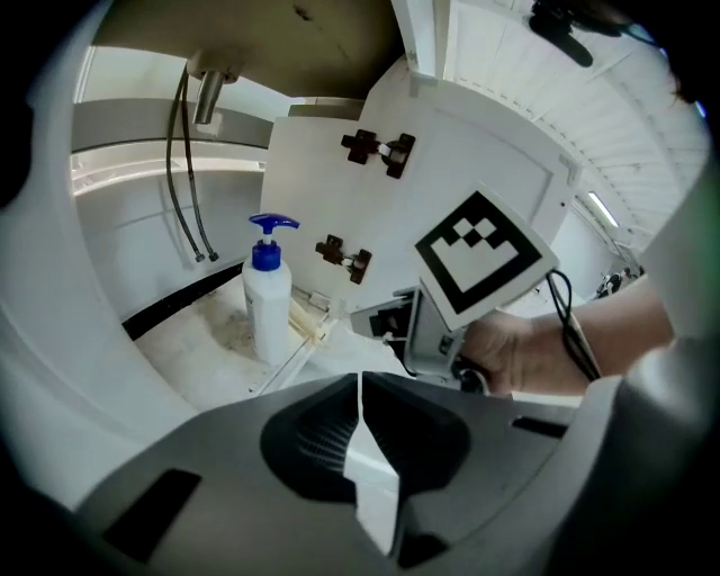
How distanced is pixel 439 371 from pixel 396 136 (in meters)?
0.27

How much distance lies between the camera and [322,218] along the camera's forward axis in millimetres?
281

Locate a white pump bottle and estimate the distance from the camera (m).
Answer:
[269,300], 0.154 m

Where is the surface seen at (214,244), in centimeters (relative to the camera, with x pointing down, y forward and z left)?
(-14.2, 43.4, 45.8)

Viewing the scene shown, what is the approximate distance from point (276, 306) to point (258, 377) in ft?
0.40

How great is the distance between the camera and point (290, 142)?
23.7 centimetres

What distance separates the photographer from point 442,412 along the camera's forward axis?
0.06m

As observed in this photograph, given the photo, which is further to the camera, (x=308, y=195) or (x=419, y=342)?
(x=308, y=195)

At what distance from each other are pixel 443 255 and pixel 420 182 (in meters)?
0.16

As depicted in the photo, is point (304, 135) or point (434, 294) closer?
point (434, 294)

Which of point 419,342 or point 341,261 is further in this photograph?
point 341,261

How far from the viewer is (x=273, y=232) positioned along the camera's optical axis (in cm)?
33.4

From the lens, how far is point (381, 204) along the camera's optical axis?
0.23 metres

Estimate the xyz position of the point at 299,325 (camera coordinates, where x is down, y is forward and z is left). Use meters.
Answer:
(0.067, 0.300, 0.109)

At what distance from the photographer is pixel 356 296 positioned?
0.31 m

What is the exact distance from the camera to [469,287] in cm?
8.1

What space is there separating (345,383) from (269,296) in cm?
11.1

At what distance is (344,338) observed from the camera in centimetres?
57.3
